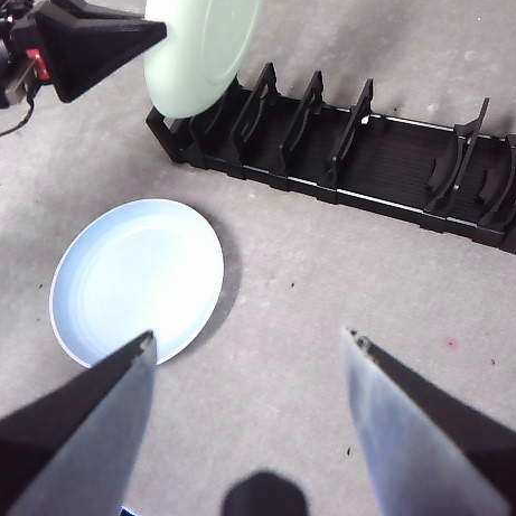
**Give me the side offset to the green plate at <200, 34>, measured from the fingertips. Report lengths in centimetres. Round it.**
The lateral offset of the green plate at <200, 34> from the gripper fingertips is 4 cm to the left.

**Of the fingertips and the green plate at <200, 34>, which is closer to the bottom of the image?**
The fingertips are nearer the bottom of the image than the green plate at <200, 34>.

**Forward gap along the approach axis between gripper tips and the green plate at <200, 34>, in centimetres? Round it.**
Ignoring sideways offset, the green plate at <200, 34> is ahead of the fingertips along the approach axis by 30 cm.

